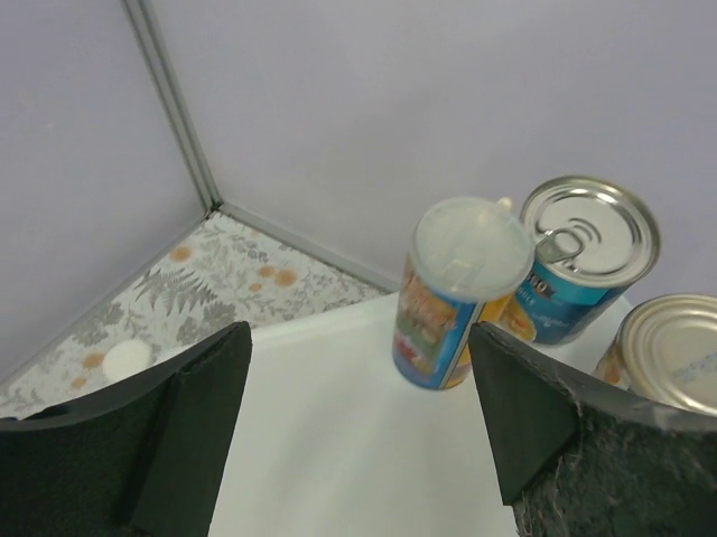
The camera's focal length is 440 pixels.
**Question:** I need to know which is nearer the camera, the spot at pixel (374, 18) or the spot at pixel (401, 266).
**Answer:** the spot at pixel (374, 18)

**Question:** How far away from the viewer does the spot at pixel (277, 192) sit? Round it.
**Answer:** 0.80 m

**Question:** Does the spot at pixel (403, 222) appear deeper in the image than the spot at pixel (196, 487)?
**Answer:** yes

**Question:** Given 0.38 m, is the spot at pixel (84, 273) nearer the camera than that?
**Answer:** no

**Question:** I'd like the distance from the camera to the spot at pixel (143, 248). Round it.
**Answer:** 0.84 m

**Question:** Quick check: how far is the spot at pixel (401, 266) from the spot at pixel (403, 222)? Round it.
**Answer:** 0.11 m

